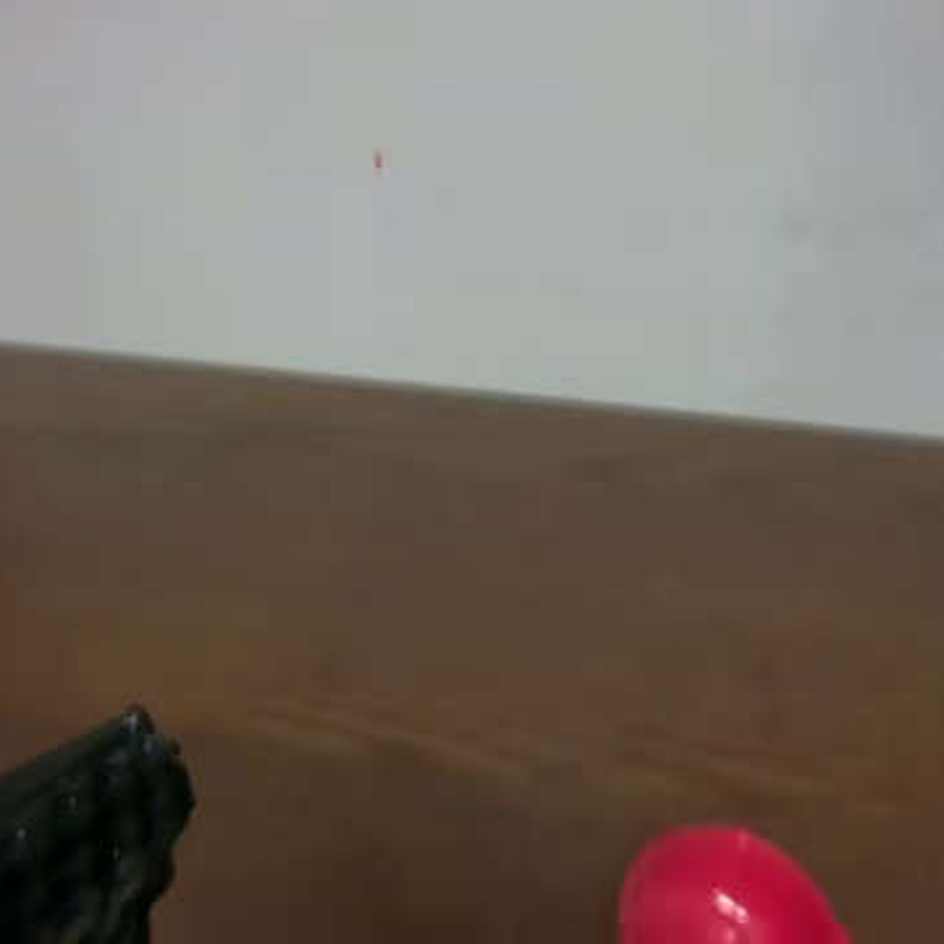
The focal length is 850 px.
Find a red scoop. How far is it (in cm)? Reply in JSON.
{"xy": [719, 890], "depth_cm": 26.2}
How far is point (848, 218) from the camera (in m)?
0.54
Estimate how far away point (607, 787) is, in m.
0.31
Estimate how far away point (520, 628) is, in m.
0.39
